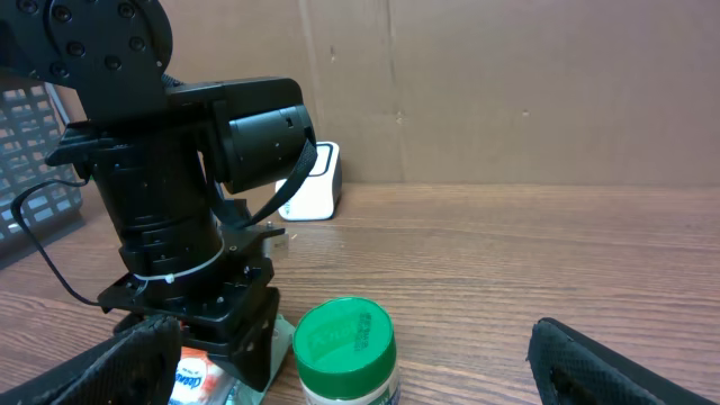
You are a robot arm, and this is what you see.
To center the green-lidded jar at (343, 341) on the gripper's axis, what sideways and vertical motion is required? Left: 9 mm, down: 104 mm
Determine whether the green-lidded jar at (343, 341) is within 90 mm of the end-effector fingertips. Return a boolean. False
